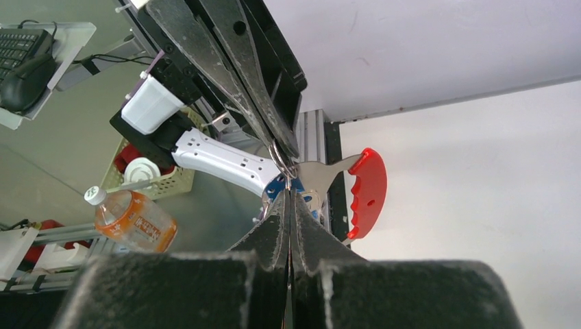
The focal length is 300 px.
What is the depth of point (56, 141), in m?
1.138
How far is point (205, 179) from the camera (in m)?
0.735
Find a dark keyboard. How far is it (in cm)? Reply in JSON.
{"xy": [27, 41], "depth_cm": 49.3}
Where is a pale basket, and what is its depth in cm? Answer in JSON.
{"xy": [162, 184], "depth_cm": 69.2}
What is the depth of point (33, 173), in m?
1.322
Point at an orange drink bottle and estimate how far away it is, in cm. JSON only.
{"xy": [133, 221], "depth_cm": 54.9}
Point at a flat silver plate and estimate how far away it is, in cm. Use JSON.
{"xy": [318, 175], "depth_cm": 16.1}
